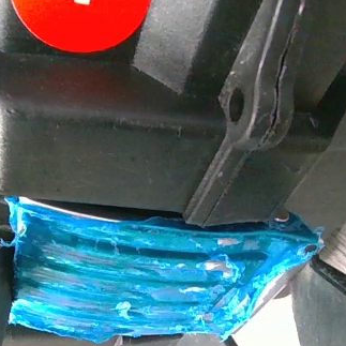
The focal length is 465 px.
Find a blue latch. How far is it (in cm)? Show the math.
Pixel: (134, 268)
Edges: (13, 267), (283, 284)
Size in pixels = √((283 − 13)² + (284 − 267)²) = 271 px
Physical size ≈ 7.9 cm
Depth = focal length × physical size / size in pixels = 465 × 7.9 / 271 = 13.6 cm
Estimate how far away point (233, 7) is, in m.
0.086
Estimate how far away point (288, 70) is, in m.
0.092
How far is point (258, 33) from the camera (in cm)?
8.9
